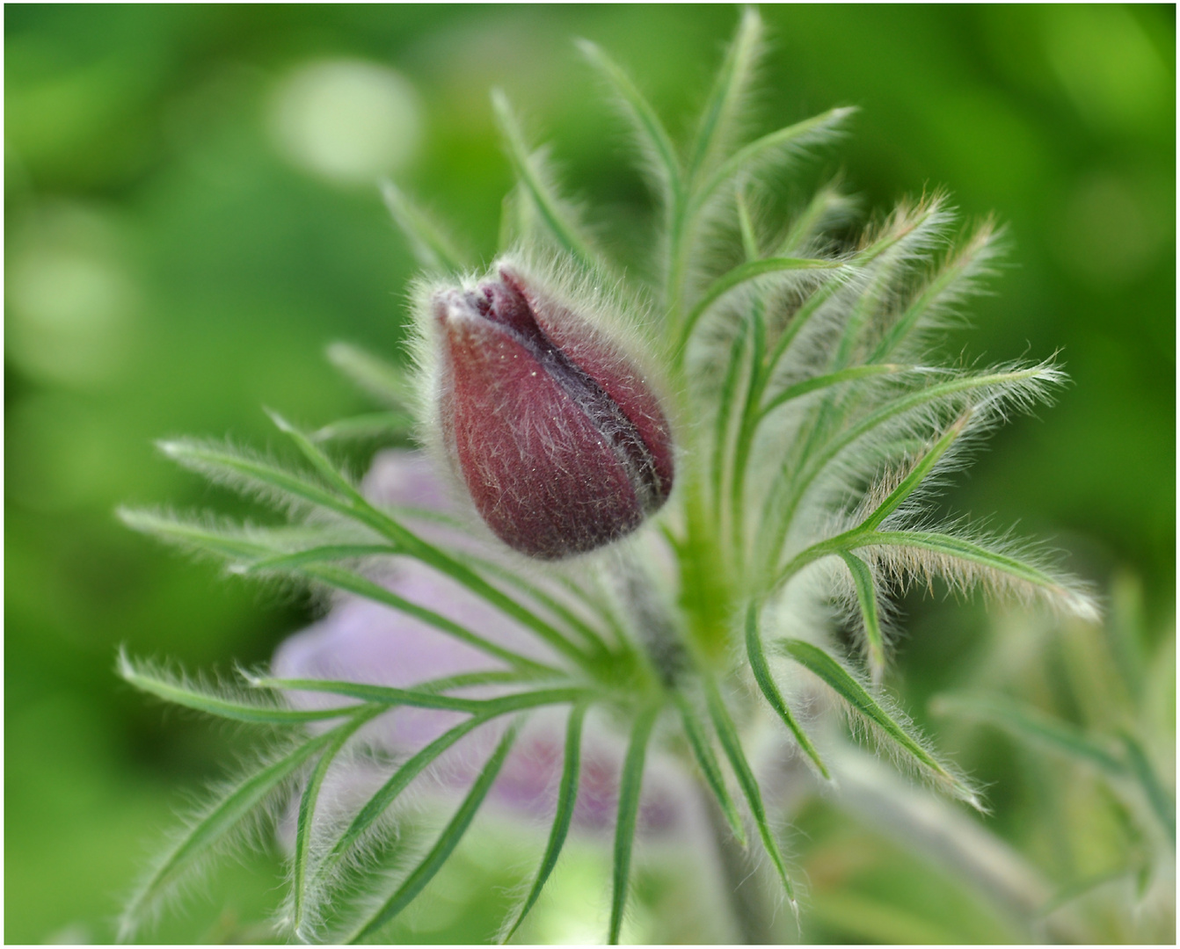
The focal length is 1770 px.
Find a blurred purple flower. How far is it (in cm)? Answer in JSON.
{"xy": [442, 655], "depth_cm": 17.0}
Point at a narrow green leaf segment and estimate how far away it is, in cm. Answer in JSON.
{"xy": [748, 786], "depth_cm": 13.1}
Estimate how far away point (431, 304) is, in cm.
13.0
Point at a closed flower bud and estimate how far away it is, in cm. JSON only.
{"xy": [545, 418], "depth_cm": 13.0}
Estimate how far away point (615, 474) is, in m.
0.133
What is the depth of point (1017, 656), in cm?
20.0
